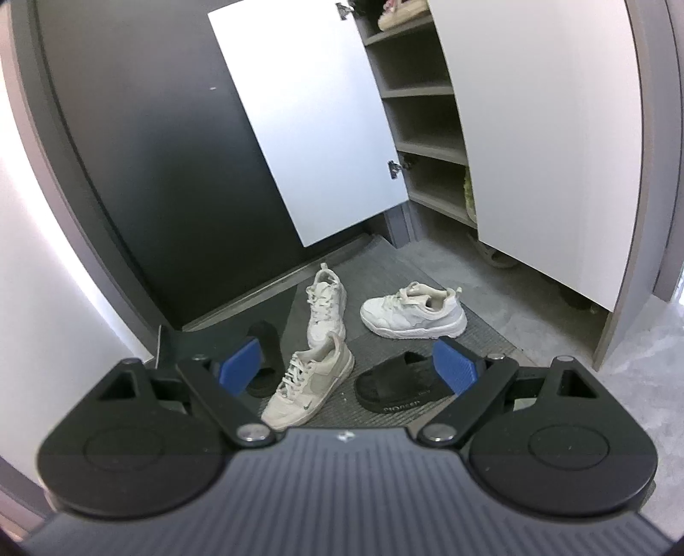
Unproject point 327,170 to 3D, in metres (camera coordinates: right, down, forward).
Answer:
(-0.059, -0.285, 0.912)

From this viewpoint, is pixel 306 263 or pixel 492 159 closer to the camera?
pixel 492 159

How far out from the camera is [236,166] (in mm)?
1000

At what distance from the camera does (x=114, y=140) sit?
2.584 feet

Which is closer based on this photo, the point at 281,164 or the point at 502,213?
the point at 502,213

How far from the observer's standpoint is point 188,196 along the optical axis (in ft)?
3.194

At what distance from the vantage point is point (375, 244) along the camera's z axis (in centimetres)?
117.6

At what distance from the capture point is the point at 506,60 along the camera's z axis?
393 millimetres

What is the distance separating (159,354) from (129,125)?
77.2cm

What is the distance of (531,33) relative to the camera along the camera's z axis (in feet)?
1.044

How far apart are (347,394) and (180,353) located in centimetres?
64.7

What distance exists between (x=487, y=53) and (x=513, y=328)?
2.019ft

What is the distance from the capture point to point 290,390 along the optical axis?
0.675 m

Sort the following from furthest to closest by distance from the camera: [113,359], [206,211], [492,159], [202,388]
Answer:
[206,211], [113,359], [492,159], [202,388]

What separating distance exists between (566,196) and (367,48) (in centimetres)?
69.7

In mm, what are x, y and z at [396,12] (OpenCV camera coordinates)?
(114, -584, 550)

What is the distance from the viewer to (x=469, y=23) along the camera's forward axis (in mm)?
404

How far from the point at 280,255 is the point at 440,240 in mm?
596

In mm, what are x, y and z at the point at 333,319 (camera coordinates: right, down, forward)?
(-37, 141, 851)

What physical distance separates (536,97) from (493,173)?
0.686 feet

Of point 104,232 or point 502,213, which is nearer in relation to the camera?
point 502,213

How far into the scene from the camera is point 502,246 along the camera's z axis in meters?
0.669

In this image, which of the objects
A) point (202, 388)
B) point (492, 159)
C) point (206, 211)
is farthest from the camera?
point (206, 211)
